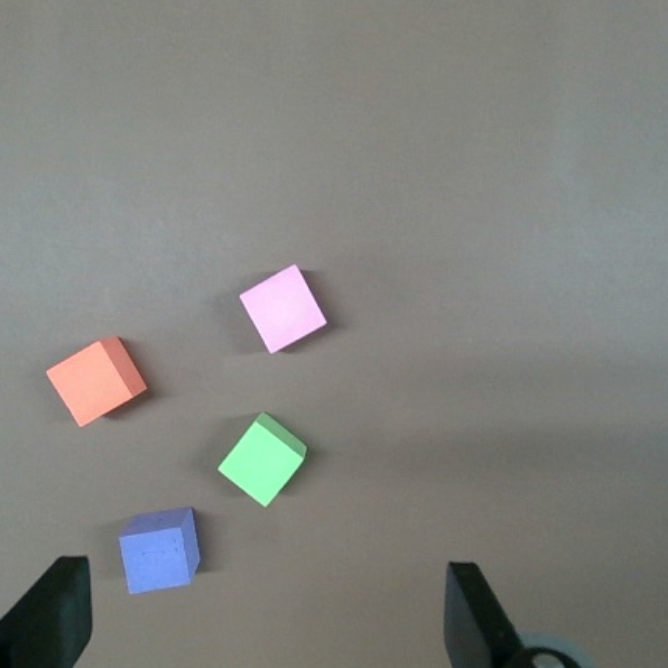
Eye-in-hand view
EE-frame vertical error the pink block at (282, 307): 8.0 cm up.
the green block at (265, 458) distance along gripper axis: 40.9 cm.
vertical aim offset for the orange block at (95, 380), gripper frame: 1.2 cm up.
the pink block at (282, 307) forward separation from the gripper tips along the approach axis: 40.4 cm.
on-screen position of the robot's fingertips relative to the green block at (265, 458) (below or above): Below.
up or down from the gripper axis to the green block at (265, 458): Down.
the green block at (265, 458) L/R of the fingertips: Left.
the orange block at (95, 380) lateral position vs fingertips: 19.0 cm to the left.
